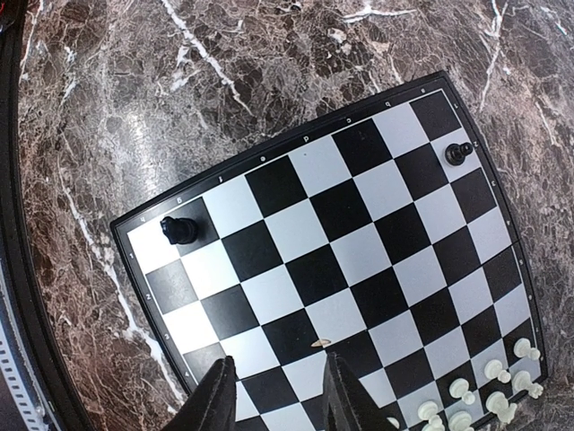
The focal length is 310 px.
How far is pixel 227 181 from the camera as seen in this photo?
20.1 centimetres

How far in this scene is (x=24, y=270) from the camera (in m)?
0.229

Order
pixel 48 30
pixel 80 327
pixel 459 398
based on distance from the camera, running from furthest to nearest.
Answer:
pixel 48 30
pixel 80 327
pixel 459 398

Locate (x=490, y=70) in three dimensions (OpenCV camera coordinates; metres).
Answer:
(0.187, -0.128, 0.206)

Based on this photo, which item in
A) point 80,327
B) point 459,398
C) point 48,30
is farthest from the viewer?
point 48,30

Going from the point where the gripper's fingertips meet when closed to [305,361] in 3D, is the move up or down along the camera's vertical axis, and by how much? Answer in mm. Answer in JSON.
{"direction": "down", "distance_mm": 45}

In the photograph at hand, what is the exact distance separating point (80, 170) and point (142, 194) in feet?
0.235

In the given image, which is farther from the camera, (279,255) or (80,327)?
(80,327)

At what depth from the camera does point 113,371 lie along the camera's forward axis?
0.218 m

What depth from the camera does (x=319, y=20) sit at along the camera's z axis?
0.720ft

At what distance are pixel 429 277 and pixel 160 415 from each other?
0.241 meters

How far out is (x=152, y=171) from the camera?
8.78 inches

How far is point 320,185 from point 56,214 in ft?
0.756

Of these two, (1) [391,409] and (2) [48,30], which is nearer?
(1) [391,409]

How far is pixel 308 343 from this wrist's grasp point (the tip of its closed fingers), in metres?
0.105

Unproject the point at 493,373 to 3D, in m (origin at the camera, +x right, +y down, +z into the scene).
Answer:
(0.165, 0.121, 0.175)

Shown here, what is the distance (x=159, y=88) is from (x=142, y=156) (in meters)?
0.059

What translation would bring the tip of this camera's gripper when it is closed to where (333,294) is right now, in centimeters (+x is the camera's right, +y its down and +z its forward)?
(3.5, -0.2, 9.8)

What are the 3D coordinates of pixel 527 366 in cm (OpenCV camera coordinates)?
(20.7, 12.5, 17.6)

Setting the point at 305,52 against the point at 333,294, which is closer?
the point at 333,294

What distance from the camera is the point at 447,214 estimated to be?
0.619 ft

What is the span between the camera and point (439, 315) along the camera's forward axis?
0.186 meters

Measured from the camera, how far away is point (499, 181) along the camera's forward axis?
0.611ft

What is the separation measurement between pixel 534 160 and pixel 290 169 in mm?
216

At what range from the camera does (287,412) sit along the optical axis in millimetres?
190

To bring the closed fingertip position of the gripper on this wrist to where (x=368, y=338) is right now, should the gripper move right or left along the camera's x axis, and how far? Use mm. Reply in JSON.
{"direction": "right", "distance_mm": 59}

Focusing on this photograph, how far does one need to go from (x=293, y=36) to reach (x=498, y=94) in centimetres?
18.3
